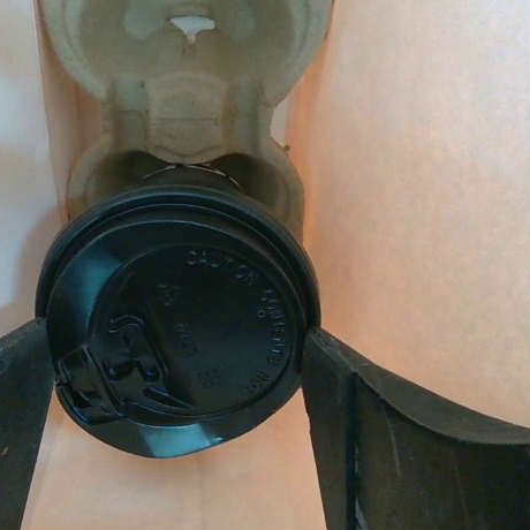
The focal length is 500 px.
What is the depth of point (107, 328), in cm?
13.8
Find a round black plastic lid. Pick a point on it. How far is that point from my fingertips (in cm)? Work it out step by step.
Where the fingertips would meet: at (176, 333), depth ≈ 14.9 cm
Round black plastic lid: at (175, 298), depth ≈ 13.6 cm
Ahead = object depth − fingertip depth = 13.6 − 14.9 = -1.3 cm
Right of the fingertips ≈ 0.0 cm
Down from the fingertips ≈ -1.1 cm
Total distance = √(ahead² + right² + down²) = √((-1.3)² + 0.0² + (-1.1)²) = 1.7 cm
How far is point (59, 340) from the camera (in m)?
0.139
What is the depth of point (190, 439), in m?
0.148
